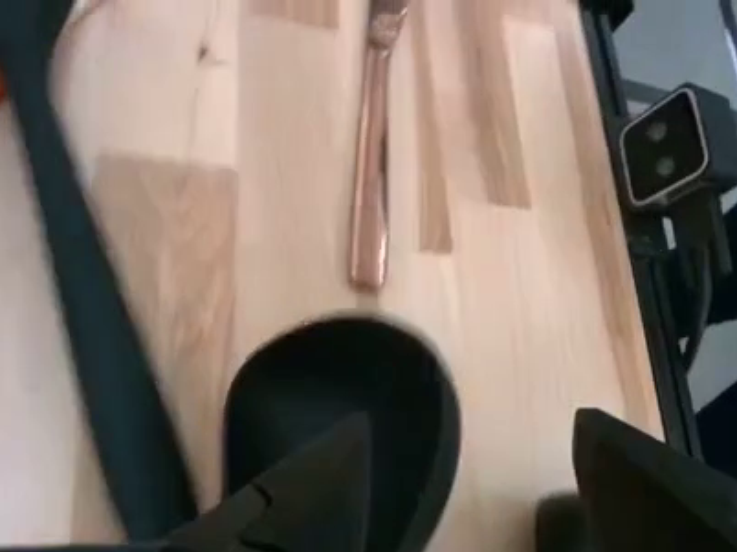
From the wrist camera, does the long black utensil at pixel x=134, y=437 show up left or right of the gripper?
I'd say left.

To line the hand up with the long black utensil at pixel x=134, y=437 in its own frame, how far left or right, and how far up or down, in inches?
The gripper should go 3.9 inches left and 1.4 inches down.

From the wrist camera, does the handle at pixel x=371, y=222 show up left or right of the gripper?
I'd say left.

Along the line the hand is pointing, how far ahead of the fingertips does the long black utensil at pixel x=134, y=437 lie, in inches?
Approximately 2.4 inches.

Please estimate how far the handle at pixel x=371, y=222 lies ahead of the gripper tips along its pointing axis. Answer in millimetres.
Close to 143 millimetres.

